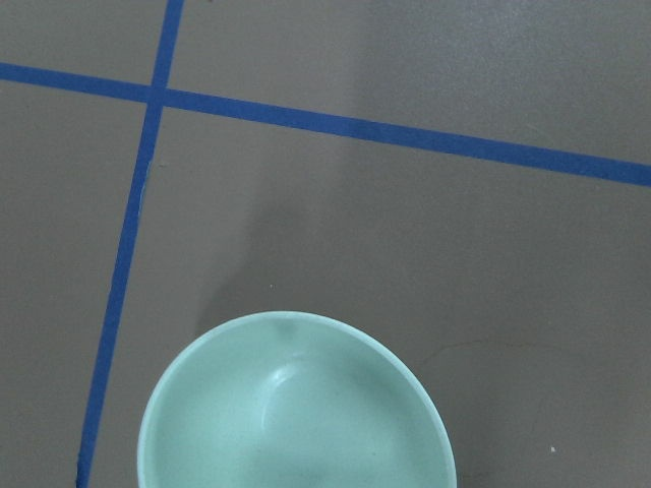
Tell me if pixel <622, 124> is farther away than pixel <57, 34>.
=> no
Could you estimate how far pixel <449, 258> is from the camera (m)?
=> 0.238
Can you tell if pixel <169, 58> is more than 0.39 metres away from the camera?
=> no
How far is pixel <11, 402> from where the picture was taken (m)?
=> 0.283
